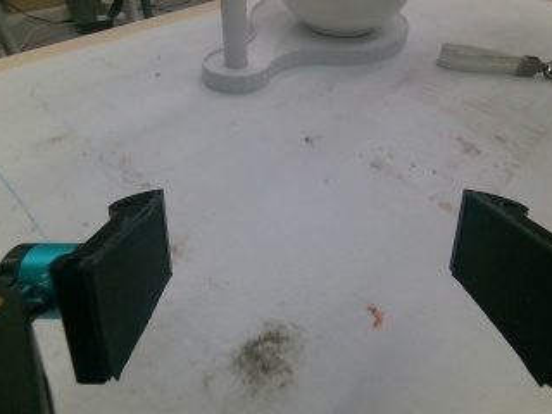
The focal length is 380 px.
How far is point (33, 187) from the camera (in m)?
0.23
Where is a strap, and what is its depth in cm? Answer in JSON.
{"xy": [464, 57], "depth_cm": 34.8}
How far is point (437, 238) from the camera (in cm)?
21.0
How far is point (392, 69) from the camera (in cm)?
35.4
